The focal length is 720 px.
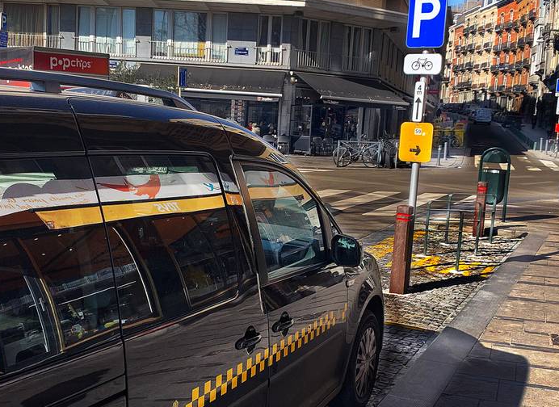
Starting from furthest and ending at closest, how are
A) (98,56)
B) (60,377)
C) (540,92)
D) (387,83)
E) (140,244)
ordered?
(540,92)
(387,83)
(98,56)
(140,244)
(60,377)

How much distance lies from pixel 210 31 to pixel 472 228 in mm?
23912

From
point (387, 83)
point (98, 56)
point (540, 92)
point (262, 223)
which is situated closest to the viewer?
point (262, 223)

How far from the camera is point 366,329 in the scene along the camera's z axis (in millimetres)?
4770

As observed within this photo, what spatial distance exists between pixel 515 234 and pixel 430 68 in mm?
6011

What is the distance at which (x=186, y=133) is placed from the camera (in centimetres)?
296

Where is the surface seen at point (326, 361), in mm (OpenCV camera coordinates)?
(269, 900, 4062)

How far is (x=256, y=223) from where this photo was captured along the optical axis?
3376mm

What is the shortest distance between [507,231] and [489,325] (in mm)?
6465

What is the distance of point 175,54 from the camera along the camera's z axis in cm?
3391

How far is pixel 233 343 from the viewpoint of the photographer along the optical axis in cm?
296

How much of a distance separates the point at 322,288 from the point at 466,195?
51.0 ft

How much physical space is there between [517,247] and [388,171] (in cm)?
1492

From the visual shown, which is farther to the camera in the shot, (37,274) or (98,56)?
(98,56)

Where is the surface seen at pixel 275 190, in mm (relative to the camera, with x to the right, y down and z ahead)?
(-23, -67, 3725)

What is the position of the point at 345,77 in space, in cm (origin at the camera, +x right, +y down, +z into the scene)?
(329, -625, 3633)

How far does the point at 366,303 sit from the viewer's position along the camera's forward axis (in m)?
4.61

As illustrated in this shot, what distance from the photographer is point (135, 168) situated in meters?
2.58

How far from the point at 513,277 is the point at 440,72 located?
284cm

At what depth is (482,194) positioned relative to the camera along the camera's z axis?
408 inches

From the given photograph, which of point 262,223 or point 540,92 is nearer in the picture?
point 262,223

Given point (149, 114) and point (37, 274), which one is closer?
point (37, 274)

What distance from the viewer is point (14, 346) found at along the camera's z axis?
1.98 metres
